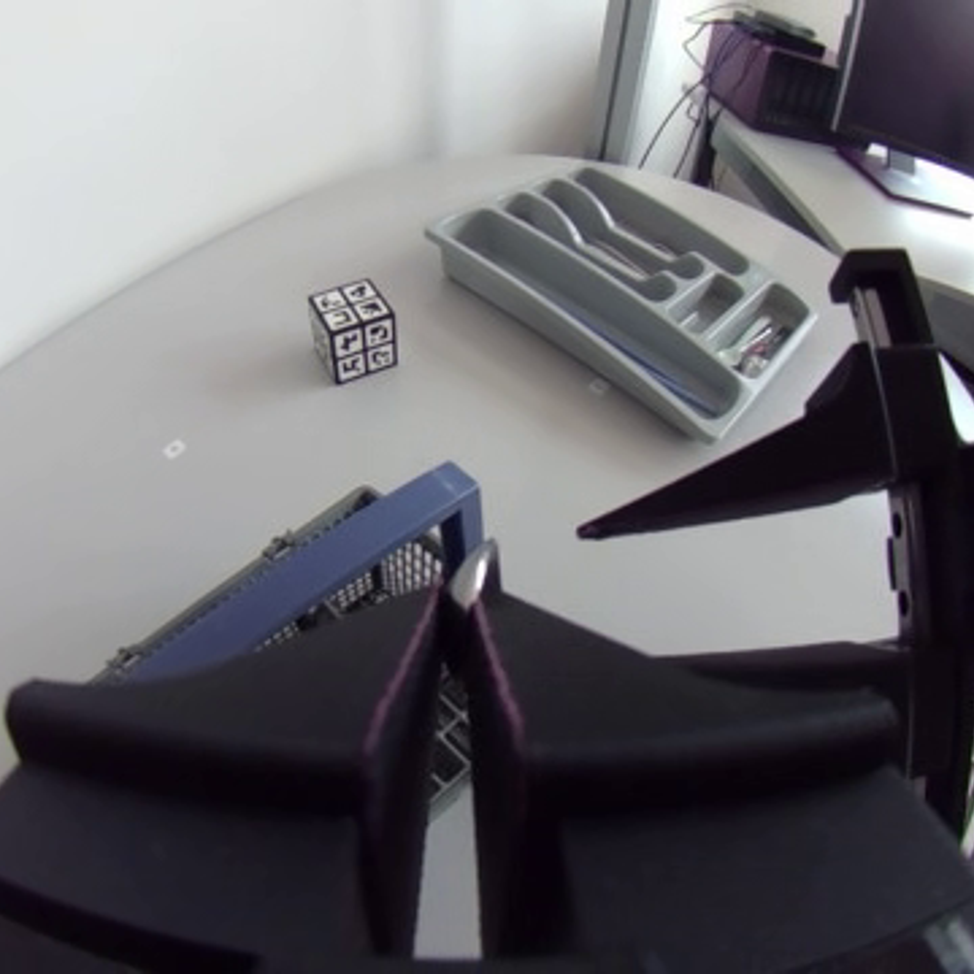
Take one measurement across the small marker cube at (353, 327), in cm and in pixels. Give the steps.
Actual size ~ 8.5 cm
Opposite edges: (340, 284), (368, 375)
Apparent size = sqrt((368 - 340)**2 + (375 - 284)**2) = 95 px
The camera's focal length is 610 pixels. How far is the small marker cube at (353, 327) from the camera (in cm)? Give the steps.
Distance = focal length * actual size / apparent size = 610 * 8.5 / 95 = 54.6 cm
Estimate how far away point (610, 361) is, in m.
0.517
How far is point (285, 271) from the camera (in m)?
0.653
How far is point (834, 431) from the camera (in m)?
0.115
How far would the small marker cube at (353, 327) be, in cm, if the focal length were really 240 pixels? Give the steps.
Distance = focal length * actual size / apparent size = 240 * 8.5 / 95 = 21.5 cm
